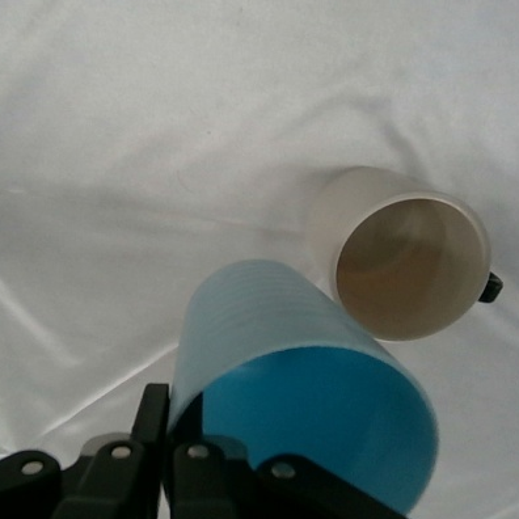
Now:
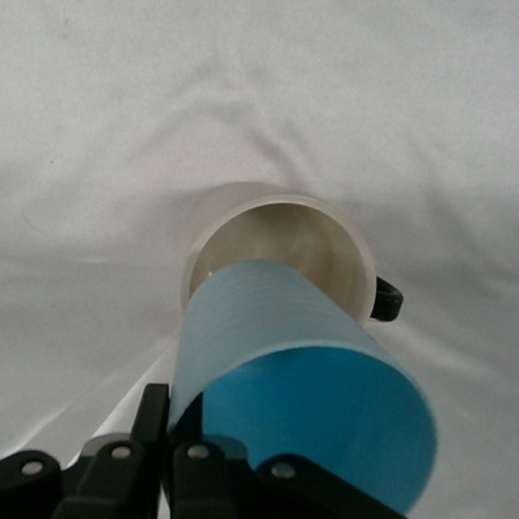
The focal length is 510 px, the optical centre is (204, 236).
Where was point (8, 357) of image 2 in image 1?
[147, 292]
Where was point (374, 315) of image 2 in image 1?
[480, 298]
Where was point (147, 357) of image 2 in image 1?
hidden
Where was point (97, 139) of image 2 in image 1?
[251, 117]
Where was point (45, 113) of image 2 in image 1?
[210, 89]
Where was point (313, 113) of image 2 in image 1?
[442, 112]
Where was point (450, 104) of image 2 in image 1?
out of view
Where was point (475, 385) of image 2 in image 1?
out of view
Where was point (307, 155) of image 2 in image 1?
[429, 148]
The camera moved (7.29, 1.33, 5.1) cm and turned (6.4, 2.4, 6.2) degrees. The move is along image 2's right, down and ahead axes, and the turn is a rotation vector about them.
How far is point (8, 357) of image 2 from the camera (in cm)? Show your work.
Match in image 1: (147, 292)
Lens distortion: small
Corrected for the turn = (147, 292) rotated by (-6.4, -2.4, -6.2) degrees = (134, 358)
Shift in x = 134 - 8 = 126 px
Pixels from centre = 134 - 204 = -70 px
Depth = (focal length * move right - pixels from centre * move ahead) / shift = (510 * 7.29 - (-70) * 5.1) / 126 = (3717.9 - (-357)) / 126 = 4074.9 / 126 = 32.3 cm
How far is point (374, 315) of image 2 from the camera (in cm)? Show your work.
Match in image 1: (480, 298)
Lens distortion: small
Corrected for the turn = (480, 298) rotated by (-6.4, -2.4, -6.2) degrees = (465, 326)
Shift in x = 465 - 374 = 91 px
Pixels from centre = 465 - 204 = 261 px
Depth = (focal length * move right - pixels from centre * move ahead) / shift = (510 * 7.29 - 261 * 5.1) / 91 = (3717.9 - 1331.1) / 91 = 2386.8 / 91 = 26.2 cm
